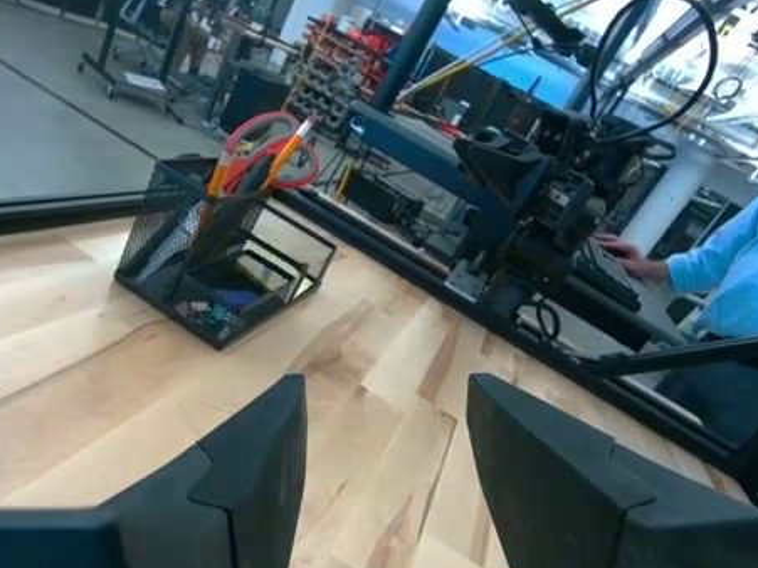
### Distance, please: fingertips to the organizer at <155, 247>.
12.7 inches

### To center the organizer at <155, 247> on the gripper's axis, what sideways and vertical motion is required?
left: 5.7 inches, down: 1.6 inches

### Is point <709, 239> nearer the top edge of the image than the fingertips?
yes

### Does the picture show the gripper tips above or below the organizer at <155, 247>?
below

